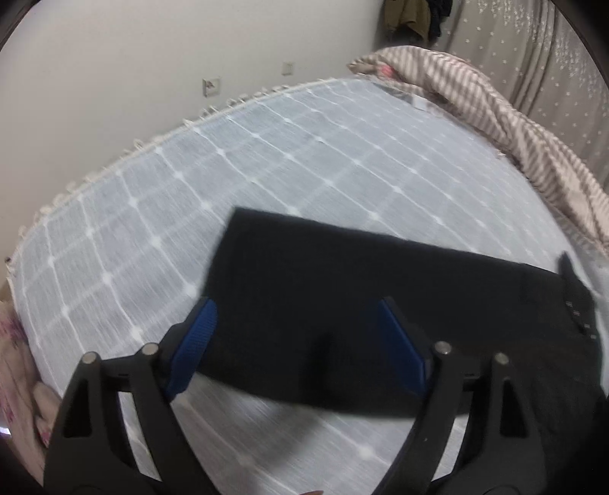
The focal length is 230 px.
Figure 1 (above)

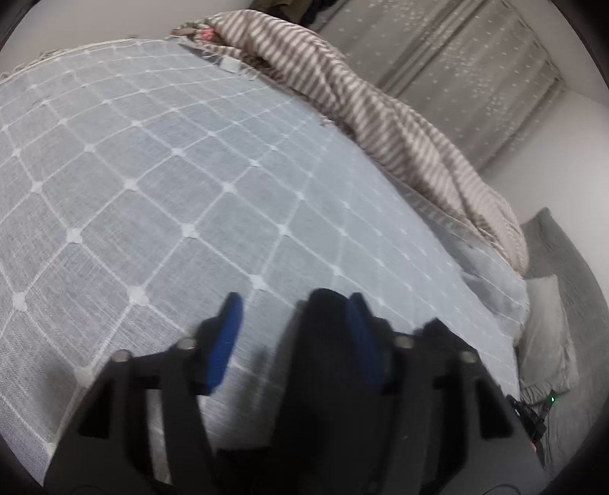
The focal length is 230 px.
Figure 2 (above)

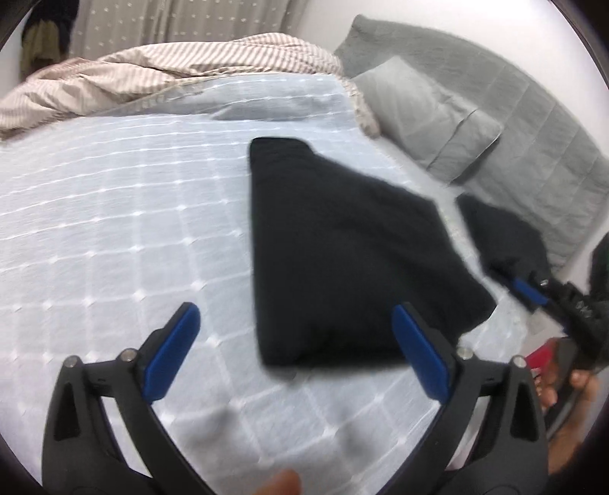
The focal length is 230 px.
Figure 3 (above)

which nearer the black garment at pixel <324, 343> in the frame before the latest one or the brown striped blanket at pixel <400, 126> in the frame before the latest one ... the black garment
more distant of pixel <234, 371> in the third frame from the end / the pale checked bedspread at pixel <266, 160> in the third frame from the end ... the pale checked bedspread at pixel <266, 160> in the third frame from the end
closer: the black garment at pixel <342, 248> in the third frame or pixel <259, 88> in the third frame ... the black garment at pixel <342, 248> in the third frame
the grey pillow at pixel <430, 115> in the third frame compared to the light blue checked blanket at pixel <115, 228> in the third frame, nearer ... the light blue checked blanket
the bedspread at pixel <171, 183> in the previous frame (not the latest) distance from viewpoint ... 186 mm
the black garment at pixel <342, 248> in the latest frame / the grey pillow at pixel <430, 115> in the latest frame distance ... 766 mm
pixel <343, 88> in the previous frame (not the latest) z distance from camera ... 475 mm
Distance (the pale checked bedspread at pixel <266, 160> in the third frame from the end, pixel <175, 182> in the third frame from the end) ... 125 mm
